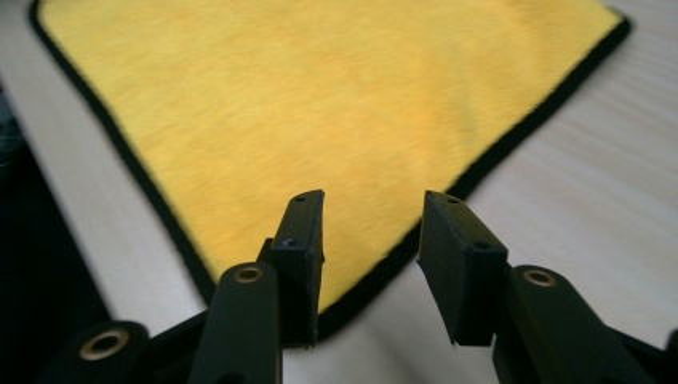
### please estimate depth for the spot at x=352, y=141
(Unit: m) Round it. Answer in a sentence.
I'd estimate 0.19 m.

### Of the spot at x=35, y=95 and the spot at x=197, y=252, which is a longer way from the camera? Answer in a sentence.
The spot at x=35, y=95 is more distant.

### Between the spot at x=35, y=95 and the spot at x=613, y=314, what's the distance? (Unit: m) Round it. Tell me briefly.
Roughly 0.34 m in a straight line.

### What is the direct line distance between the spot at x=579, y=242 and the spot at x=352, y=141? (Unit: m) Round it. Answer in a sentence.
They're about 0.11 m apart.

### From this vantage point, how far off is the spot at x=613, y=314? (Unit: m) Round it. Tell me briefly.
Roughly 0.13 m.

